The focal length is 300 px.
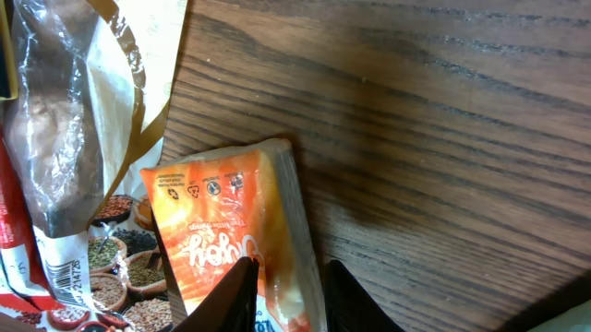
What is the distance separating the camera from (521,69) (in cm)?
8.6

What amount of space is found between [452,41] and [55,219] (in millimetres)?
146

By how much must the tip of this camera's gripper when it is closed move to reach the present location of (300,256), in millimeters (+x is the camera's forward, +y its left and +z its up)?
(6, -3, 4)

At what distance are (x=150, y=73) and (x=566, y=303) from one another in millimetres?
166

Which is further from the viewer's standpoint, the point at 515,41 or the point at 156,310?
the point at 156,310

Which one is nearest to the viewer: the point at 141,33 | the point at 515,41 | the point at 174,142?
the point at 515,41

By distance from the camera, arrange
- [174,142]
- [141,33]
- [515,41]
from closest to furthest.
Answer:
[515,41]
[141,33]
[174,142]

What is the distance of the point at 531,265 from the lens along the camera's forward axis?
9.8cm

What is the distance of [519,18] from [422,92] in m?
0.03

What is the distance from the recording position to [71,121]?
0.348ft

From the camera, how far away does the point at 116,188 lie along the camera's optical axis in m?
0.12

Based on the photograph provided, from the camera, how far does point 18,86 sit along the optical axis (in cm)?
9.6

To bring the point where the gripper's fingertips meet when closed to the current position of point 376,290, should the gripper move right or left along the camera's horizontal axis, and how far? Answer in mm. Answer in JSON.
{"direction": "right", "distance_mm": 33}

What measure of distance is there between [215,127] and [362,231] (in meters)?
0.07

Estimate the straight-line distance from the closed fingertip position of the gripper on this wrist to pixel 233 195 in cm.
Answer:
3.2

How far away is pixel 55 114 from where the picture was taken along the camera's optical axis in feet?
0.34

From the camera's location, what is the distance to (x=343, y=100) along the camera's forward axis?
0.336 ft

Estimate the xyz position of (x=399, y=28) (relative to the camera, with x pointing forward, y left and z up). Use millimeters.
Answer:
(92, -33, 43)

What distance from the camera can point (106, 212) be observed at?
121 mm

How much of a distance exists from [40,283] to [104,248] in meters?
0.03

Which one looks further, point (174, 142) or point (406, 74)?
point (174, 142)

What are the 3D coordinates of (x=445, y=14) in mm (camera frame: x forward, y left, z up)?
(88, -45, 45)

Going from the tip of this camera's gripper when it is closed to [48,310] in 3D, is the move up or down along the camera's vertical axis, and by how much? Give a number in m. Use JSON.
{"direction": "down", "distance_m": 0.026}

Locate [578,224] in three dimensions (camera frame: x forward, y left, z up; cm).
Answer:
(9.2, -8.8, -1.8)

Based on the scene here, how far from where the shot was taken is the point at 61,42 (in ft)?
0.32

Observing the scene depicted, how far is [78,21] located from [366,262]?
0.431 feet

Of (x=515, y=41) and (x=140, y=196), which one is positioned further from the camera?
(x=140, y=196)
